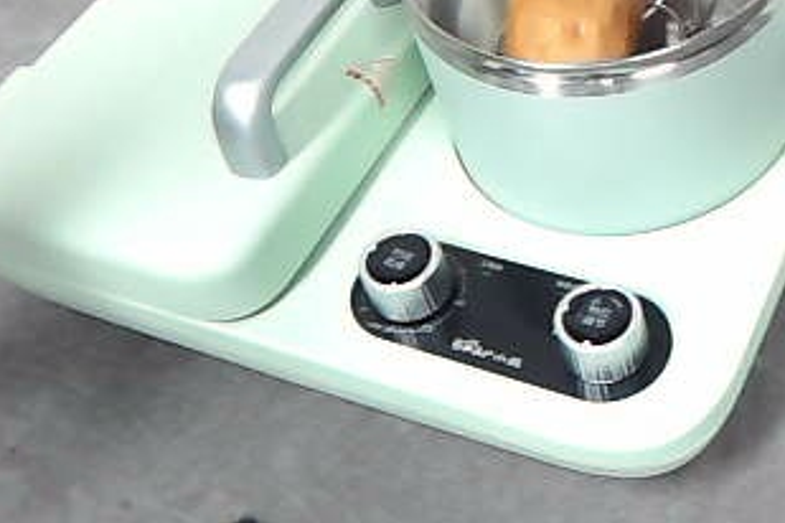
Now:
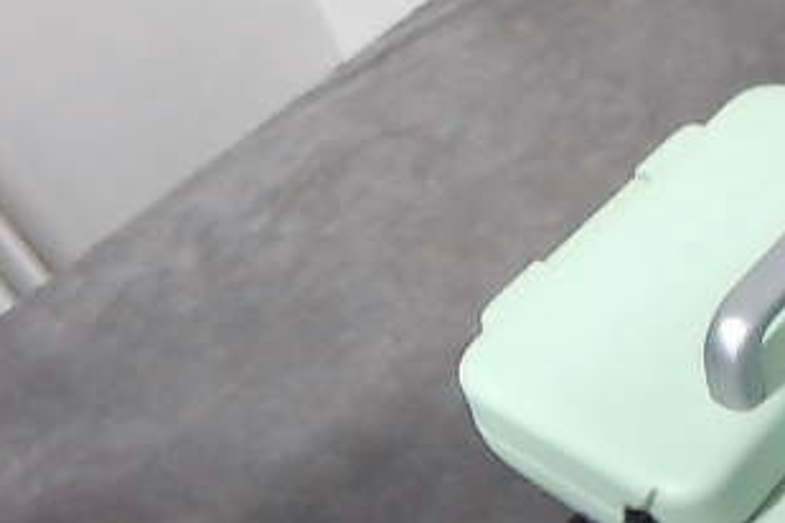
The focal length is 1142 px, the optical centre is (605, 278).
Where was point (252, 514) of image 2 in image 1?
out of view
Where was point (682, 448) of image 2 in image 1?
[203, 226]
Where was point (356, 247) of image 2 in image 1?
out of view
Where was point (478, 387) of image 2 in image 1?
out of view
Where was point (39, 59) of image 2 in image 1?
out of view
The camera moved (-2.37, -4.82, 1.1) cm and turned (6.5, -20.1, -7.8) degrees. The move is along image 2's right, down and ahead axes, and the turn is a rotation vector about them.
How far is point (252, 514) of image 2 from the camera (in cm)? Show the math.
Match in image 1: out of view, so can't triangulate
Depth by eye ≈ 63.9 cm
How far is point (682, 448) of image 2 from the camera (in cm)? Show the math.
Match in image 1: (203, 226)
Lens distortion: small
Without the rotation = (203, 226) rotated by (-6.5, 20.1, 7.8) degrees = (620, 331)
Disparity in y = 331 − 448 = -117 px
Pixels from centre = 331 − 278 = 53 px
Depth = (focal length × move down − pixels from centre × move ahead) / disparity = (1142 × (-4.82) − 53 × 1.1) / (-117) = (-5504.44 − 58.3) / (-117) = -5562.74 / (-117) = 47.5 cm
